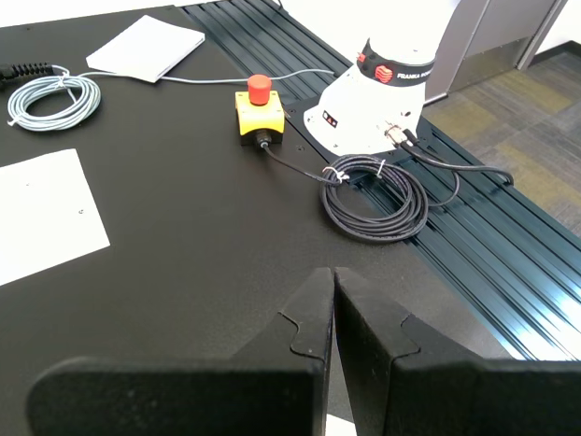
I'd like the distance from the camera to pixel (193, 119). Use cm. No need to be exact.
67 cm.
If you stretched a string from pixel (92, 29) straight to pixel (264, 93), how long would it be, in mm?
531 mm.
